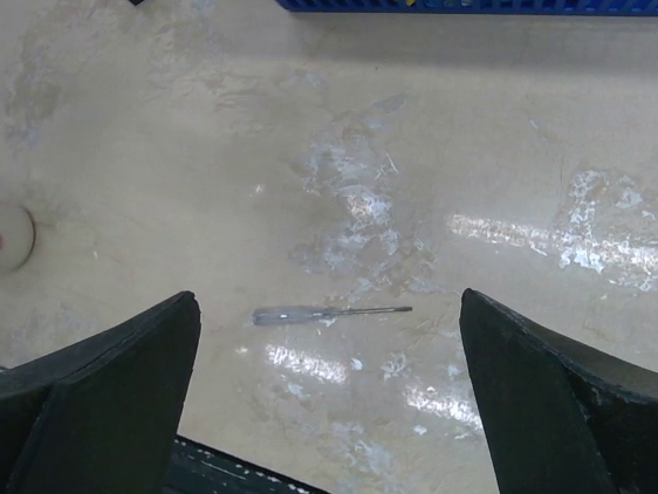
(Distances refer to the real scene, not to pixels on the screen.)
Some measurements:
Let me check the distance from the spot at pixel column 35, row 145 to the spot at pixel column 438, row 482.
distance from the spot at pixel column 35, row 145 to the spot at pixel column 438, row 482 is roughly 54 cm

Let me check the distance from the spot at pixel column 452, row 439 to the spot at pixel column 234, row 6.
distance from the spot at pixel column 452, row 439 to the spot at pixel column 234, row 6 is roughly 44 cm

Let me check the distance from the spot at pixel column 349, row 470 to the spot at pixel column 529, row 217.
distance from the spot at pixel column 349, row 470 to the spot at pixel column 529, row 217 is roughly 25 cm

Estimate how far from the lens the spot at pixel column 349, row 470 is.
The spot at pixel column 349, row 470 appears at a camera distance of 37 cm.

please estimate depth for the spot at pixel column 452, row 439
The depth of the spot at pixel column 452, row 439 is 35 cm.

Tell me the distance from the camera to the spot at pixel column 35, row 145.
From the lens, the spot at pixel column 35, row 145 is about 52 cm away.

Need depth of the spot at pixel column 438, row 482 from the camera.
From the viewpoint of this photo, the spot at pixel column 438, row 482 is 35 cm away.

